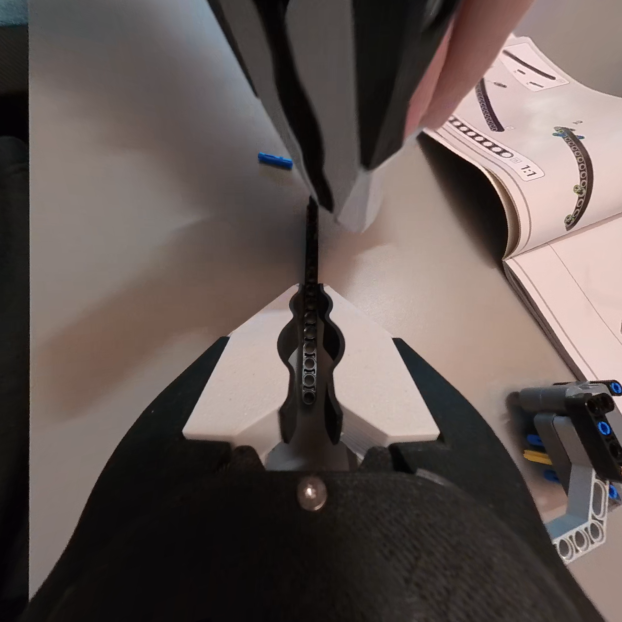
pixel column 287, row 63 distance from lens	8.0 centimetres
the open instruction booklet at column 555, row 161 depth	14.6 centimetres
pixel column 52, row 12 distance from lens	21.9 centimetres
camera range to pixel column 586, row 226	16.5 centimetres
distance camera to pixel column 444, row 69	7.6 centimetres
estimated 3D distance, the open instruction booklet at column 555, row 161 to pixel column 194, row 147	22.4 centimetres
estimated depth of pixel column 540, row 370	14.5 centimetres
